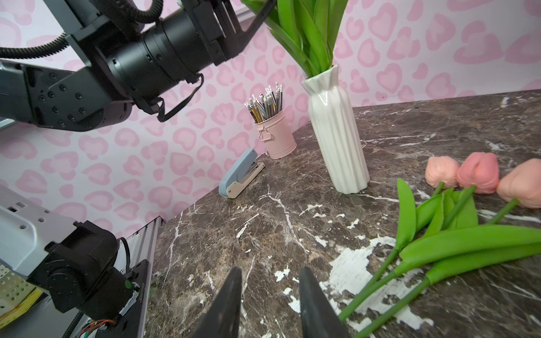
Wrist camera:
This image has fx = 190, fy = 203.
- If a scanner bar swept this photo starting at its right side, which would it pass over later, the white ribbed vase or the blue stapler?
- The blue stapler
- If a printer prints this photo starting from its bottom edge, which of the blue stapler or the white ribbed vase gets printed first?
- The blue stapler
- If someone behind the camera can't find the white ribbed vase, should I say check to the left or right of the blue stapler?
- Right
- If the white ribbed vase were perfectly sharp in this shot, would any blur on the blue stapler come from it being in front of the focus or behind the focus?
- Behind the focus
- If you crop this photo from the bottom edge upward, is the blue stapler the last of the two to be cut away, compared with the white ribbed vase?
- No
